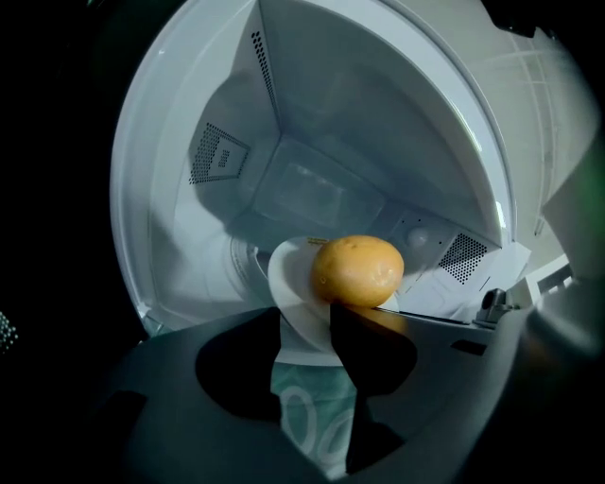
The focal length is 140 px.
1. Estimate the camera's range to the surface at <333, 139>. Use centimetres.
20
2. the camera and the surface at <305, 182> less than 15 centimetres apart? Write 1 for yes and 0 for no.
0
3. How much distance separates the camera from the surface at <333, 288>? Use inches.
4
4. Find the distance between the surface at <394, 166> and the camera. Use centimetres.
18
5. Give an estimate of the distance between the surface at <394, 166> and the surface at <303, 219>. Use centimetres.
21
